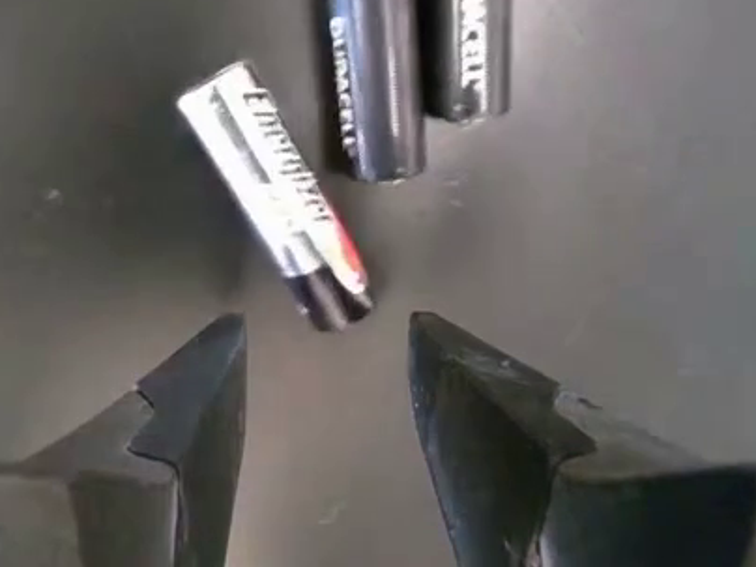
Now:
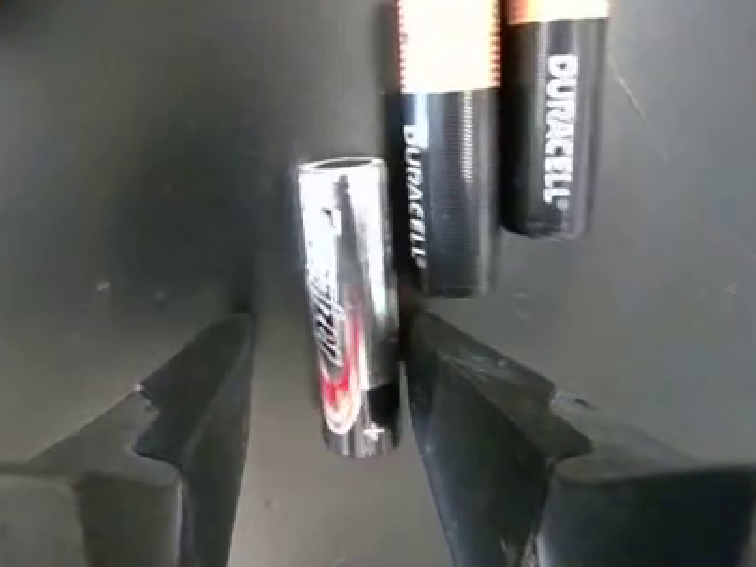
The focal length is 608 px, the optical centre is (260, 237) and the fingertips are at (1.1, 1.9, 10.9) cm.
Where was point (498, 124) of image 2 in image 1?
[416, 13]
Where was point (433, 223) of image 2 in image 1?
[360, 109]
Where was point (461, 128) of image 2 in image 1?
[381, 15]
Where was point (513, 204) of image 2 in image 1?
[435, 91]
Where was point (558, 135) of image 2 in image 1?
[472, 20]
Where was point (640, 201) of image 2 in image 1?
[556, 85]
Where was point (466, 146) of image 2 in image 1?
[387, 33]
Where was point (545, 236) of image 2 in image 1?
[466, 119]
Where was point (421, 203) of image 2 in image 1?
[349, 91]
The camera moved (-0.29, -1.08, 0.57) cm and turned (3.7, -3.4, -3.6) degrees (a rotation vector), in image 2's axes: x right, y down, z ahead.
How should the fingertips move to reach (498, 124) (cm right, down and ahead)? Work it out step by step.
Same point in image 1: (416, 13)
Lens distortion: small
With the camera's turn undone = (416, 13) rotated by (-3.7, 3.4, 3.6) degrees = (464, 64)
Parallax in y = 64 - 124 = -60 px
Pixels from centre = 64 - 237 = -173 px
Depth = (focal length * move down - pixels from centre * move ahead) / parallax = (608 * (-1.08) - (-173) * 0.57) / (-60) = (-656.64 - (-98.61)) / (-60) = -558.03 / (-60) = 9.3 cm
Right of the camera = (x - centre x) * depth / focal length = (498 - 260) * 9.3 / 608 = 3.6 cm
Down from the camera = (y - centre y) * depth / focal length = (124 - 237) * 9.3 / 608 = -1.7 cm
Offset = (right, down, depth) - fingertips = (3.6, -1.7, 9.3) - (1.1, 1.9, 10.9) = (2.5, -3.6, -1.6) cm
Between the fingers? no
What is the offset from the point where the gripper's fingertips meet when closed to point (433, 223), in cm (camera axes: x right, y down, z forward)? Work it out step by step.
Same point in image 1: (360, 109)
Lens distortion: small
With the camera's turn undone = (360, 109) rotated by (-3.7, 3.4, 3.6) degrees = (403, 156)
Parallax in y = 156 - 223 = -67 px
Pixels from centre = 156 - 237 = -81 px
Depth = (focal length * move down - pixels from centre * move ahead) / parallax = (608 * (-1.08) - (-81) * 0.57) / (-67) = (-656.64 - (-46.17)) / (-67) = -610.47 / (-67) = 9.1 cm
Right of the camera = (x - centre x) * depth / focal length = (433 - 260) * 9.1 / 608 = 2.6 cm
Down from the camera = (y - centre y) * depth / focal length = (223 - 237) * 9.1 / 608 = -0.2 cm
Offset = (right, down, depth) - fingertips = (2.6, -0.2, 9.1) - (1.1, 1.9, 10.9) = (1.5, -2.1, -1.8) cm
Between the fingers? no
